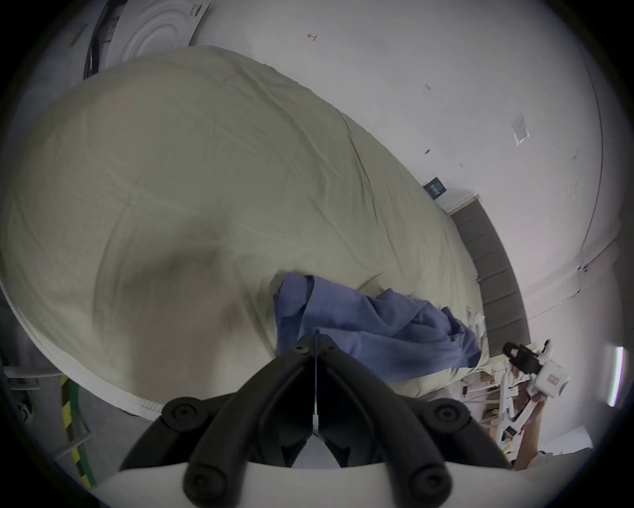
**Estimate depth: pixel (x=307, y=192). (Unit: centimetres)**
approx. 28.3 cm

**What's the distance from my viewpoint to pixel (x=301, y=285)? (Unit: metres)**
approx. 0.188 m

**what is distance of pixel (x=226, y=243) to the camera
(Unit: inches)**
approx. 6.9 in

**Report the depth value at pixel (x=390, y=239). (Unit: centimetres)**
approx. 38.8 cm

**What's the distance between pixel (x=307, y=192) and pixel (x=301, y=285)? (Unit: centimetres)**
approx. 16.0 cm

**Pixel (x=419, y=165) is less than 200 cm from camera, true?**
yep

